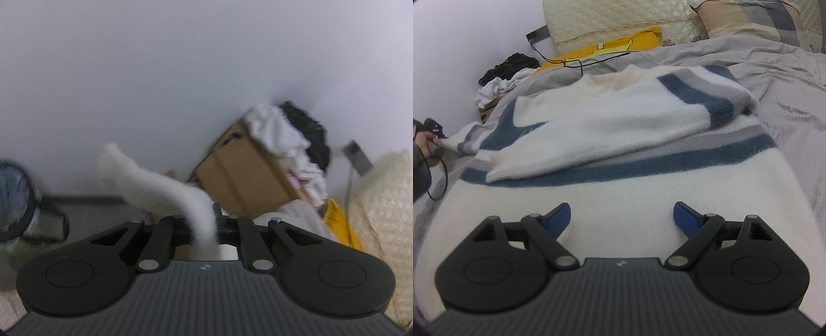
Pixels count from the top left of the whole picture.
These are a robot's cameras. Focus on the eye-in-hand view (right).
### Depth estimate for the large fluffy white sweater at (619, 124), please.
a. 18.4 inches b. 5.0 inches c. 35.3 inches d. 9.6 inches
d

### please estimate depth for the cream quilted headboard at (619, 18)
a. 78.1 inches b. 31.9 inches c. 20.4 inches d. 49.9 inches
b

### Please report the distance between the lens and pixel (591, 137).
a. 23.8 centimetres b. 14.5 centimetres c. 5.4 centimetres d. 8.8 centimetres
a

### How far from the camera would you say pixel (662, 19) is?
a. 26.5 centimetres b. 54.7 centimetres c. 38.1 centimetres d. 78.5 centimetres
d

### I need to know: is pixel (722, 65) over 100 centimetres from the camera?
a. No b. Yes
a

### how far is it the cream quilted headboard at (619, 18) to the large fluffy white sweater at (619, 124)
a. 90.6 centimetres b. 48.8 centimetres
a

